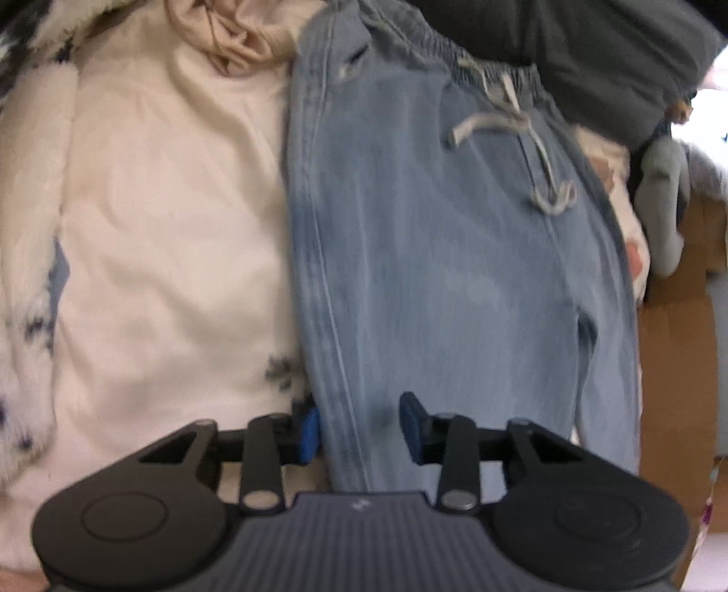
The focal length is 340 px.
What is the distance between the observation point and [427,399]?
182 mm

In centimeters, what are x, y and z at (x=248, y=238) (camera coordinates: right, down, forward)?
(-5.2, -3.9, 14.8)

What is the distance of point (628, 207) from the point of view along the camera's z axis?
412mm

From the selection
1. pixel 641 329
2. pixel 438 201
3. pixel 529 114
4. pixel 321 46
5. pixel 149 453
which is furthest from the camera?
pixel 641 329

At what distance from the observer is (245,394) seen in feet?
0.459

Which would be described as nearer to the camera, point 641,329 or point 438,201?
point 438,201

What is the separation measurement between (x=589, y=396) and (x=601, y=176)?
34.6cm

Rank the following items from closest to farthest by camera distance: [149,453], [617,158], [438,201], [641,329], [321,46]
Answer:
[149,453] < [321,46] < [438,201] < [617,158] < [641,329]

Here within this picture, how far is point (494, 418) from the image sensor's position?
0.214 metres

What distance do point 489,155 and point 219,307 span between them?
25.7 centimetres

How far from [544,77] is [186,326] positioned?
0.524m

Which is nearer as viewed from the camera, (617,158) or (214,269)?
(214,269)

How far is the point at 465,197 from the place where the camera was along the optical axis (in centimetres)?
23.3

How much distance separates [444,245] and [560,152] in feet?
1.025

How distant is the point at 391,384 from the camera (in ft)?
0.555

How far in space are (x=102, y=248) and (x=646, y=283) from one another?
0.823m

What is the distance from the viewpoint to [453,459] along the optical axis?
0.250 ft

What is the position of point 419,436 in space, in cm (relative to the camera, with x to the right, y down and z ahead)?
(1.9, 3.6, 10.4)

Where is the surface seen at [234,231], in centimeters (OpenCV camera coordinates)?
(-5.8, -4.3, 14.5)

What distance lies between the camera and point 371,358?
16.3 centimetres

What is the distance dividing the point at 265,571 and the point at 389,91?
276 mm

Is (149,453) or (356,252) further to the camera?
(356,252)

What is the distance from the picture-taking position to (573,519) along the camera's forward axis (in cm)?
4.7
